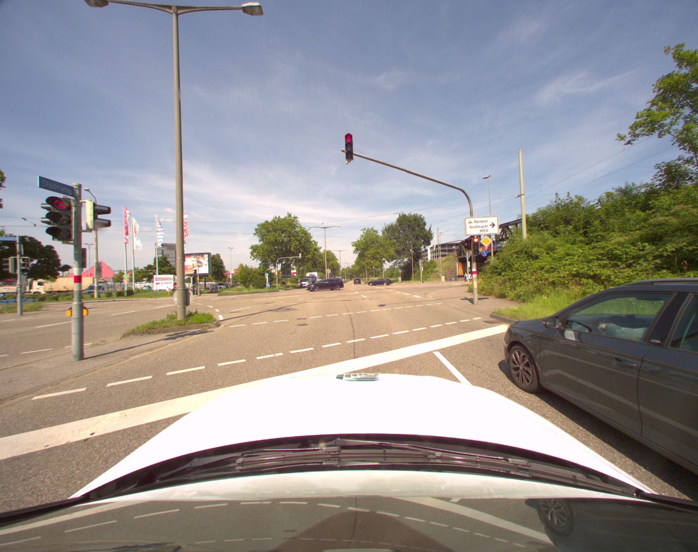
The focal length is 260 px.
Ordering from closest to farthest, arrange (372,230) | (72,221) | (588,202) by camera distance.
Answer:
(72,221)
(588,202)
(372,230)

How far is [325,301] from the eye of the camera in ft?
52.1

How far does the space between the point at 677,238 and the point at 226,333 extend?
14.3 m

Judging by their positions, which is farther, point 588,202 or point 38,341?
point 588,202

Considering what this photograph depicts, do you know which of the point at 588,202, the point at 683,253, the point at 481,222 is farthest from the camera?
the point at 588,202

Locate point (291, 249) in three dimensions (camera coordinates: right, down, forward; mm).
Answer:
(-11130, -4327, 46776)

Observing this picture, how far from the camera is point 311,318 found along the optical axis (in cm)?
960

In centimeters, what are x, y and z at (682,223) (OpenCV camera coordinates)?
(1107, -169, 879)

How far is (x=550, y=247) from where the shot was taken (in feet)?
48.8

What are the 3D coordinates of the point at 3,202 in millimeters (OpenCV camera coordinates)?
(-43177, -8728, 32159)

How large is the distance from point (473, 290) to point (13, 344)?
70.4 feet

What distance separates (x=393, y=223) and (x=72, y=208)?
2781 inches

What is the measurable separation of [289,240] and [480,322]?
42622 mm

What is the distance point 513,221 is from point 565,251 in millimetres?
28771

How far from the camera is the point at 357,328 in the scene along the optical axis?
7516 millimetres

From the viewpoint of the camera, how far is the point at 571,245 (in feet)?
47.7

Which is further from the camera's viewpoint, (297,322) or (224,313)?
(224,313)

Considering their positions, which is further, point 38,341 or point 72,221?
point 38,341

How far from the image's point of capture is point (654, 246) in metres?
9.32

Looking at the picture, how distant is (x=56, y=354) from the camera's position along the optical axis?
5.72 m

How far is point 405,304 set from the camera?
13292 millimetres

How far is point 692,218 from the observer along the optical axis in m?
8.38

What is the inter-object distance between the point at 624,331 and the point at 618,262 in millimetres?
10120
